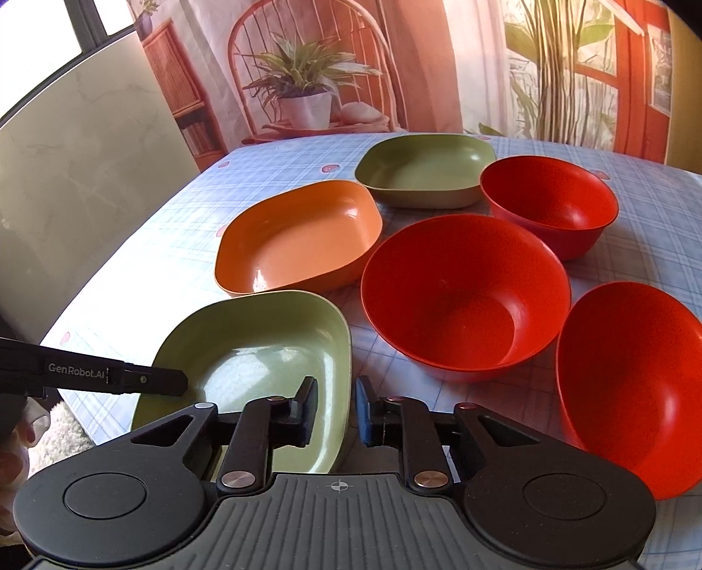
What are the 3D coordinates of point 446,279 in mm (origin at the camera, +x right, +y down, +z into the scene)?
(74, -16, 210)

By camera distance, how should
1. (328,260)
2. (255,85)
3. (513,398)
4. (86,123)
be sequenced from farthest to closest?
(86,123) > (255,85) > (328,260) > (513,398)

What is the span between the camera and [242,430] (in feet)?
0.244

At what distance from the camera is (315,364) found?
6.79 inches

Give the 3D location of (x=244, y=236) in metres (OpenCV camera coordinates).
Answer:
(-0.089, -0.065, 0.307)

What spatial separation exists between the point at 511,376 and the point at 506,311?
0.045 metres

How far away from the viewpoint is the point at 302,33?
1.550 feet

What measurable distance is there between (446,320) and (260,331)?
115 millimetres

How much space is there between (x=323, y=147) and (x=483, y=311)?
1.300ft

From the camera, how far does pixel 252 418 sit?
0.081 metres

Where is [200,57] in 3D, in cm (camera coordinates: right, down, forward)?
(-34.1, -62.4, 60.4)

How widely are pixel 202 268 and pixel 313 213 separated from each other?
0.126 m

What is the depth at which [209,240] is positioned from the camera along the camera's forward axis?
35.6 cm

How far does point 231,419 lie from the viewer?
0.084 m

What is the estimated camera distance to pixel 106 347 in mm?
279

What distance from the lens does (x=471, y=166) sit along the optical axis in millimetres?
319

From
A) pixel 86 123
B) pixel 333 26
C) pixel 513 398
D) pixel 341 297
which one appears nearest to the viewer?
pixel 513 398

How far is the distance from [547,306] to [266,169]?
443mm

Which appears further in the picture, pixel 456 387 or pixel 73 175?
pixel 73 175

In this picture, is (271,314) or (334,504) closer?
(334,504)

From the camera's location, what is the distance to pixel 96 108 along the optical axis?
2.330 feet

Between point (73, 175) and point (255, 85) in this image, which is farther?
point (73, 175)

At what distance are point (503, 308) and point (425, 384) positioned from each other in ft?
0.236
